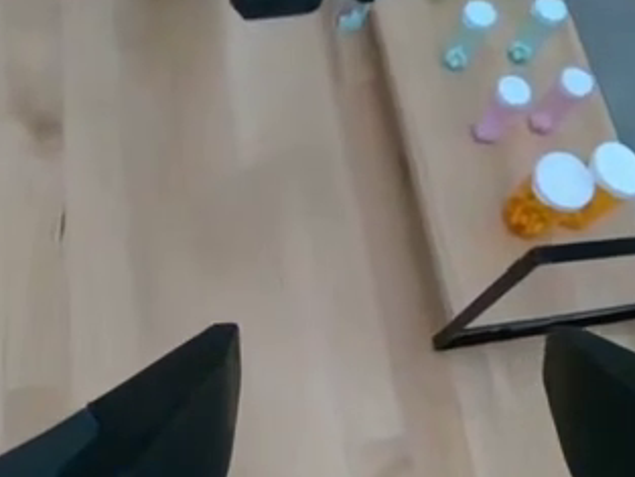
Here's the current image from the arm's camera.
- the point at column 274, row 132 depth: 22.8 inches
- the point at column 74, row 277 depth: 19.7 inches
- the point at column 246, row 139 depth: 22.5 inches
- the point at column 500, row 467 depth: 19.5 inches
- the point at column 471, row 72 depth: 23.0 inches
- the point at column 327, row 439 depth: 19.1 inches
